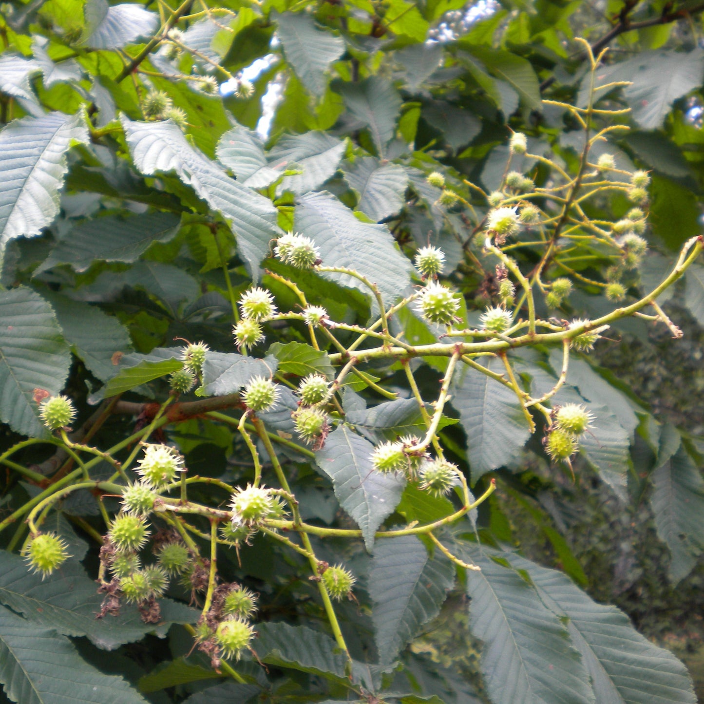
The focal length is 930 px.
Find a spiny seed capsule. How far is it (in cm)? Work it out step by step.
Pixel: (160, 465)
Endpoints: (140, 476), (180, 453)
Span in the image = √((180 - 140)² + (476 - 453)²) = 46 px
Real span ≈ 2.3 cm
Depth = focal length × real span / span in the image = 930 × 2.3 / 46 = 46.5 cm
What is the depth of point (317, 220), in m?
0.538
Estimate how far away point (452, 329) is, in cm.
49.5
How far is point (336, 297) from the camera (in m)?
0.589
